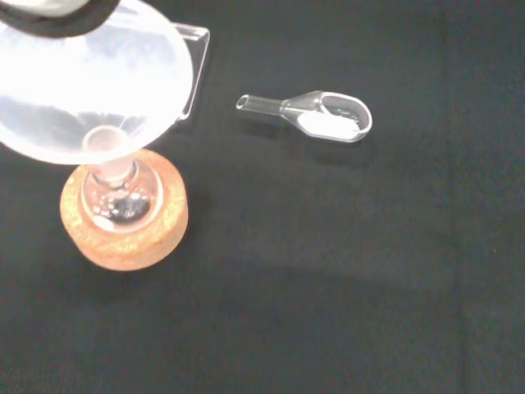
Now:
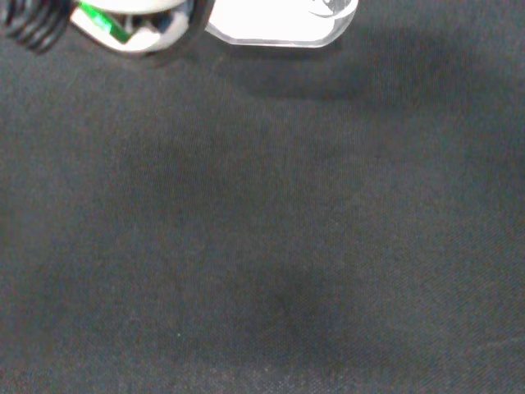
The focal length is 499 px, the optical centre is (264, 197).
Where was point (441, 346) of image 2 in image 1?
[401, 273]
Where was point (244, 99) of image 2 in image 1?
[318, 159]
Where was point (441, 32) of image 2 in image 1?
[412, 138]
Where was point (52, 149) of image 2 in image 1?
[229, 173]
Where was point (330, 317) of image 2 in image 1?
[356, 258]
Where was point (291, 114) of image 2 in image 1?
[341, 168]
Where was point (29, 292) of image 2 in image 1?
[224, 235]
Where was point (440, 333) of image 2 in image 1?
[401, 268]
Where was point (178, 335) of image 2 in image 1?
[291, 259]
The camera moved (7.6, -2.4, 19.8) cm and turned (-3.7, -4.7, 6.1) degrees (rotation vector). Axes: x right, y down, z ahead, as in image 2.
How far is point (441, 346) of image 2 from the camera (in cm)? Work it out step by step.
Match in image 1: (401, 273)
Lens distortion: small
Without the rotation = (401, 273) rotated by (3.7, 4.7, -6.1) degrees = (451, 225)
Shift in y = 225 - 346 = -121 px
Pixels from centre = 225 - 197 = 28 px
Depth = (focal length * move down - pixels from centre * move ahead) / shift = (499 * (-2.4) - 28 * 19.8) / (-121) = (-1197.6 - 554.4) / (-121) = -1752 / (-121) = 14.5 cm
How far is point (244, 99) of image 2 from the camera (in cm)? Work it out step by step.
Match in image 1: (318, 159)
Lens distortion: small
Without the rotation = (318, 159) rotated by (3.7, 4.7, -6.1) degrees = (354, 118)
Shift in x = 354 - 244 = 110 px
Pixels from centre = 354 - 264 = 90 px
Depth = (focal length * move right - pixels from centre * move ahead) / shift = (499 * 7.6 - 90 * 19.8) / 110 = (3792.4 - 1782) / 110 = 2010.4 / 110 = 18.3 cm
